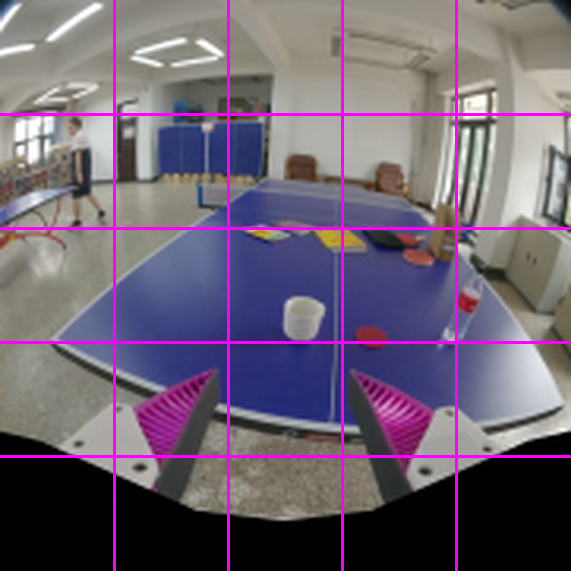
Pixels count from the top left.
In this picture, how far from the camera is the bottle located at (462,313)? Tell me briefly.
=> The depth is 0.63 m.
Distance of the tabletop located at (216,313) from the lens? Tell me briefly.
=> It's 0.76 m away.
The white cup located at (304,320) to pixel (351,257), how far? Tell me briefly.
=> Somewhere around 0.62 m.
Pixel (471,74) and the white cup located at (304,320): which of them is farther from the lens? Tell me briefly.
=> Pixel (471,74) is the more distant one.
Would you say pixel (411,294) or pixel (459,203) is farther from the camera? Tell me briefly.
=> Pixel (459,203) is deeper.
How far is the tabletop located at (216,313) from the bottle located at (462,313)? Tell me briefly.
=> 0.68 m or so.
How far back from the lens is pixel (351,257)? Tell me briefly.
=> Approximately 1.18 m.
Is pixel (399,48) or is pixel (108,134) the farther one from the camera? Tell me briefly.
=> Pixel (108,134) is more distant.
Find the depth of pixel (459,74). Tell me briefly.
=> Close to 3.37 m.
